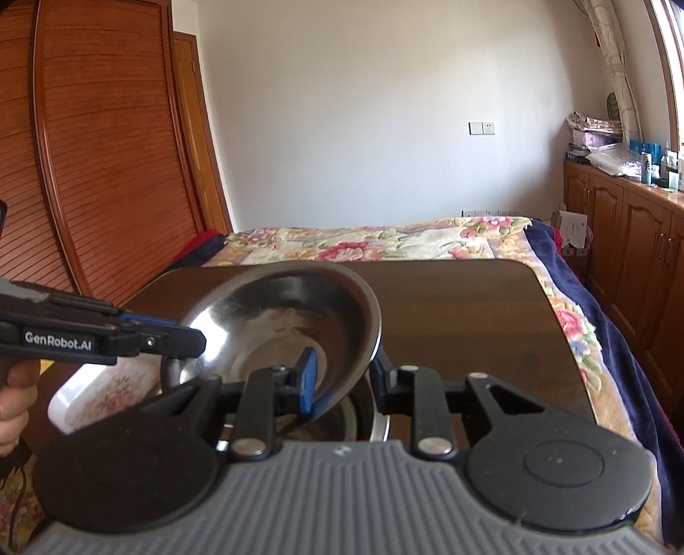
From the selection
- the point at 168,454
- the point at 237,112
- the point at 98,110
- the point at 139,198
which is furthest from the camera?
the point at 237,112

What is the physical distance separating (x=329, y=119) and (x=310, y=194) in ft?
1.811

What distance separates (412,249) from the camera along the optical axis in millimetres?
1162

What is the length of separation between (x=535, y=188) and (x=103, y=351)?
2.210 metres

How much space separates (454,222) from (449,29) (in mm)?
1329

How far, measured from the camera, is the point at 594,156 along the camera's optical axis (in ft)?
3.929

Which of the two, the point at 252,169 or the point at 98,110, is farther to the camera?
the point at 252,169

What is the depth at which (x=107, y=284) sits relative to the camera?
0.884m

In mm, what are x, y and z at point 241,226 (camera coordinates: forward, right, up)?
(2440, -829, 452)

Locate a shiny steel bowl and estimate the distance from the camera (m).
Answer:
(273,311), 0.199 m

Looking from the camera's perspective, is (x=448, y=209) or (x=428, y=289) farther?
(x=448, y=209)

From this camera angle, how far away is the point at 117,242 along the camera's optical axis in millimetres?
925

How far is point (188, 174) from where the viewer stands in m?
1.254

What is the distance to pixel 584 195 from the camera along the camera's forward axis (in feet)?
4.565

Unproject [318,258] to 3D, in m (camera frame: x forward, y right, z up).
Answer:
(1.211, -0.098, 0.096)

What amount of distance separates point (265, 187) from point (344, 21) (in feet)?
4.413

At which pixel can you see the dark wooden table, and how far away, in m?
[470, 320], 0.310 m

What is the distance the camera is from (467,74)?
5.044 feet

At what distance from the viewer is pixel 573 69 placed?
1.269 meters
